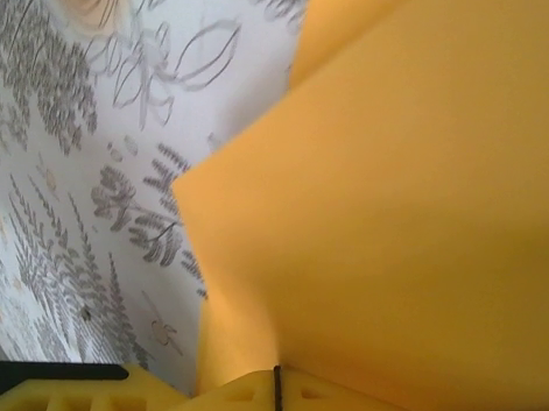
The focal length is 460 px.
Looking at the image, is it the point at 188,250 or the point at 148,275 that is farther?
the point at 148,275

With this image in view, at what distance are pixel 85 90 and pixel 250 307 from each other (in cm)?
7.4

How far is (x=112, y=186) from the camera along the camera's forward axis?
4.98 inches

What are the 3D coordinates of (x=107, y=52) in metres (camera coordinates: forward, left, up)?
(0.105, 0.038, 0.035)

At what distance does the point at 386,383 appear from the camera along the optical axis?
71 mm

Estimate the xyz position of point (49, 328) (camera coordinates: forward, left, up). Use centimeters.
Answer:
(25.5, 12.8, -7.0)

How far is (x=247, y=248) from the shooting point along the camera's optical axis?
0.085 metres

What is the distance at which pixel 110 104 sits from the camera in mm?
112

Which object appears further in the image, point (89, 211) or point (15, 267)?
point (15, 267)

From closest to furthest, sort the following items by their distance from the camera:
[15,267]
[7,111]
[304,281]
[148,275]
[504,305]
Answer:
[504,305], [304,281], [148,275], [7,111], [15,267]

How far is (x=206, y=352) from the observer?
0.378ft

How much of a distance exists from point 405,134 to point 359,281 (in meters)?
0.024

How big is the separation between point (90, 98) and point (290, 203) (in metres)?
0.074

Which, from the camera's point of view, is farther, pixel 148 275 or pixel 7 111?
pixel 7 111

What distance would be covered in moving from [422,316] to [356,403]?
0.021 metres

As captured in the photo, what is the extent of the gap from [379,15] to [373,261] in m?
0.032

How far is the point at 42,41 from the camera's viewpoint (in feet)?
0.430

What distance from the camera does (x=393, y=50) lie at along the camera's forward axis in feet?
0.175

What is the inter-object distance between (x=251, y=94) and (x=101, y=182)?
74 mm

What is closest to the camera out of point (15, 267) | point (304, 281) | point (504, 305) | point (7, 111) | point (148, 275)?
point (504, 305)

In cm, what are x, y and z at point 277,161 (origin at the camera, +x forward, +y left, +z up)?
(7.2, -0.1, 0.7)

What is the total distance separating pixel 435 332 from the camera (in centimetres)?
6.1

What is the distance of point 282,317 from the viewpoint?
84mm
